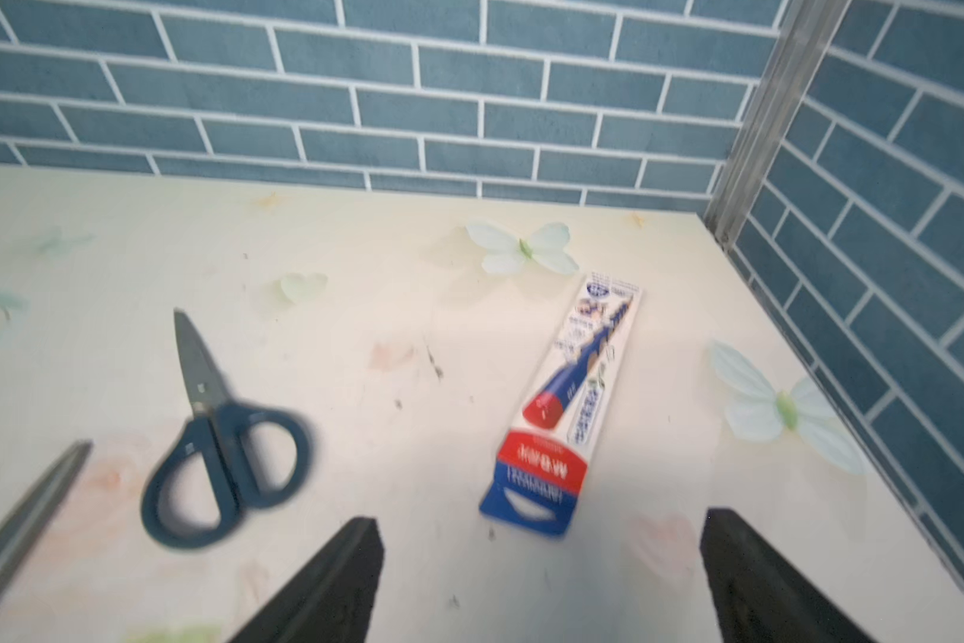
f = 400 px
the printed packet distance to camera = 22.7cm
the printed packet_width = 4.7cm
